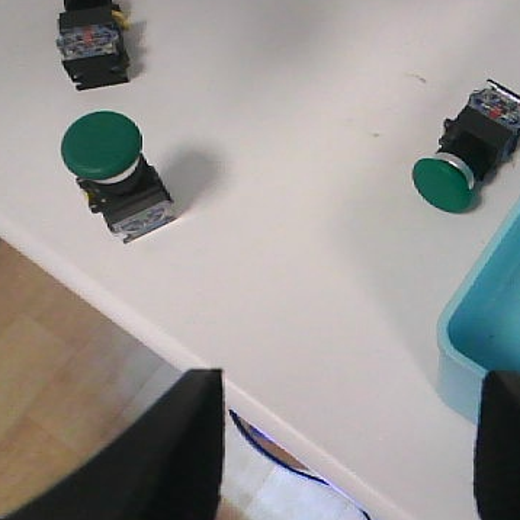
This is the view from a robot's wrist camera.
### Tell me the width of the green-capped button near x=102, y=143 in the real world.
(A) 59 millimeters (B) 37 millimeters (C) 23 millimeters
B

